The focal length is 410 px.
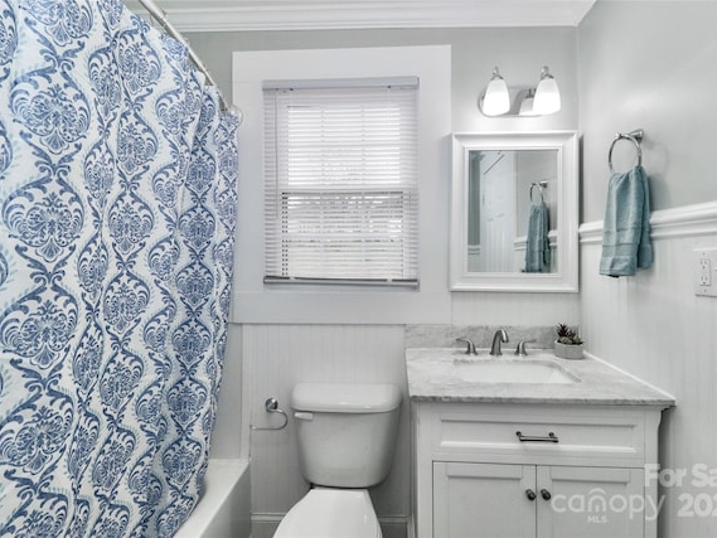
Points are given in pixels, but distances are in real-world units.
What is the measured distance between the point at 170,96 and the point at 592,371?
1669 mm

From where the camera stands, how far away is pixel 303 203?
6.19 ft

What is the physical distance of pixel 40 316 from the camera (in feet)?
2.59

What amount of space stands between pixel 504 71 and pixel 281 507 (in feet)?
7.30

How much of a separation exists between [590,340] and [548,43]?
1324 mm

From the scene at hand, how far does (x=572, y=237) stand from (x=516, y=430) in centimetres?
93

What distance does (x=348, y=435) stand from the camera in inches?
65.0

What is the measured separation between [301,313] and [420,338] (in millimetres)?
550

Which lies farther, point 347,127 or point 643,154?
point 347,127

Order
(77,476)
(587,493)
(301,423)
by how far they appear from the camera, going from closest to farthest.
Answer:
(77,476), (587,493), (301,423)

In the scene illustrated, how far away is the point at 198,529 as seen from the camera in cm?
139

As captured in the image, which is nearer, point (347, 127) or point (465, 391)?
point (465, 391)

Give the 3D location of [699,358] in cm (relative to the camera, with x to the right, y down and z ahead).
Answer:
(92, 24, 107)

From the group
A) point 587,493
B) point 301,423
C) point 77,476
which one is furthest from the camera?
point 301,423

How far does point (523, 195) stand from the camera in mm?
1784

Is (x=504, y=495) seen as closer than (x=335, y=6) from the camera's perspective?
Yes

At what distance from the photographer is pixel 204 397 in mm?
1418

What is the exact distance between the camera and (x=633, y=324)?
1.38 m

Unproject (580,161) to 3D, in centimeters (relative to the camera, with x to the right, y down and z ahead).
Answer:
(98, -47, 177)

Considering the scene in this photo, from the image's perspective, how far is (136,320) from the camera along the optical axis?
42.1 inches

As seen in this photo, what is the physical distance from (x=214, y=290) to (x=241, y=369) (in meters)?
0.58

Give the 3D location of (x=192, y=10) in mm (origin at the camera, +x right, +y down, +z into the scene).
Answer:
(-751, -1170, 1872)

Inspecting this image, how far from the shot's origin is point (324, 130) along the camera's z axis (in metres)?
1.87
